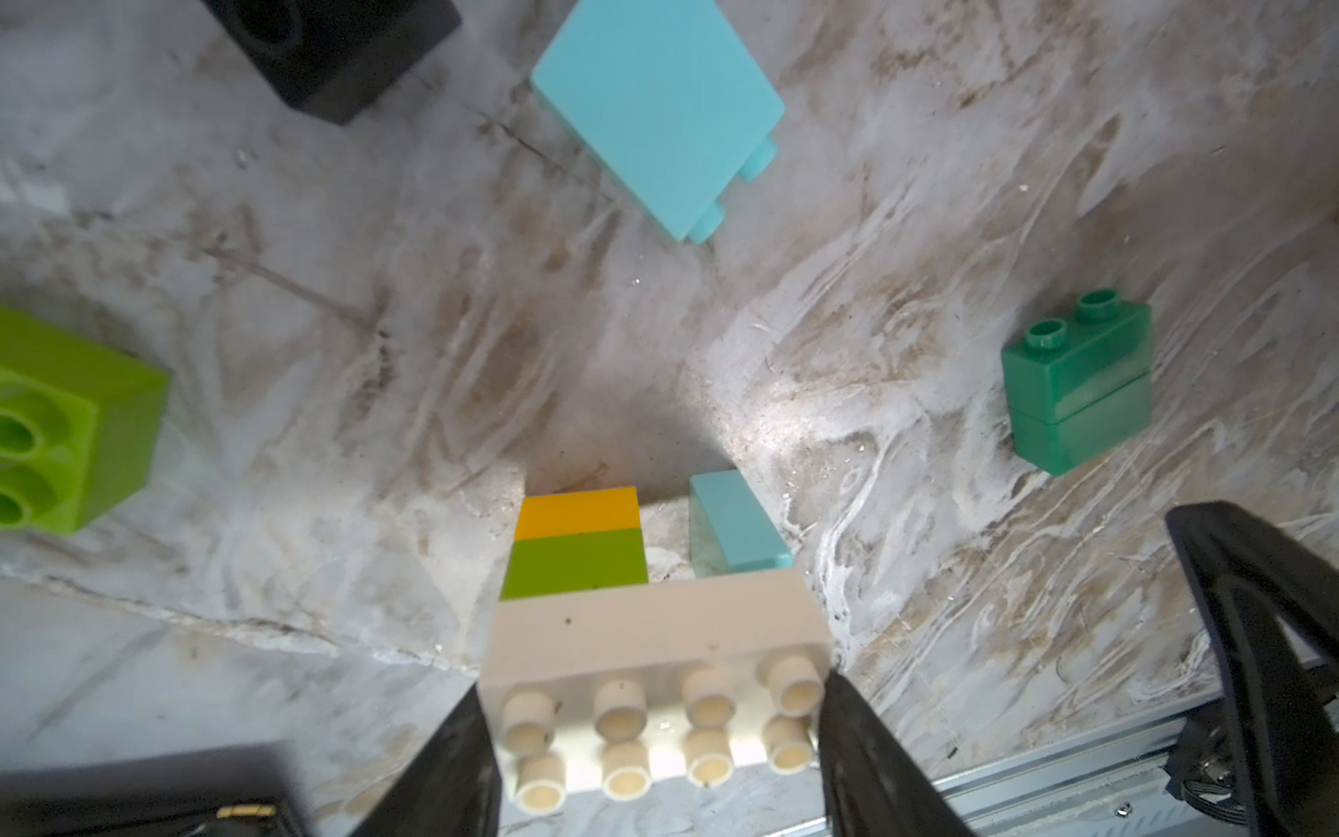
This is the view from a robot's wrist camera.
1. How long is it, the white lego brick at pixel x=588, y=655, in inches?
about 2.4 inches
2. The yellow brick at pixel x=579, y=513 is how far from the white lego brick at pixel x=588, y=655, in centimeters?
about 4.2 centimeters
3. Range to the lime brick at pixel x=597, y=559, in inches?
about 4.2 inches
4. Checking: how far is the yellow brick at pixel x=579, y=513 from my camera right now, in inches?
about 4.7 inches
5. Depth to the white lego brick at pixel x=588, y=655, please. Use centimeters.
about 8.3 centimeters
